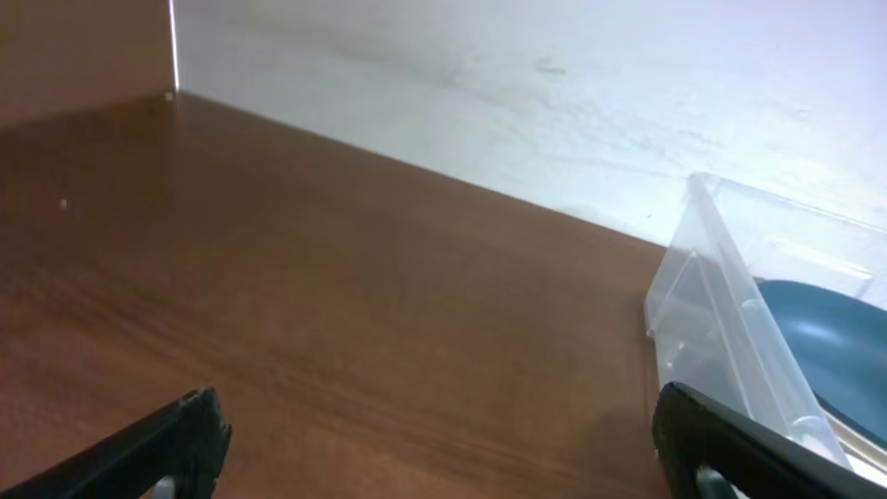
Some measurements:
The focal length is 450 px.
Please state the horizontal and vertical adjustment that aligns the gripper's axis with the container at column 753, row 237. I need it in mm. right 293 millimetres, then down 103 millimetres
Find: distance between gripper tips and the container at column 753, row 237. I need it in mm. around 443 millimetres
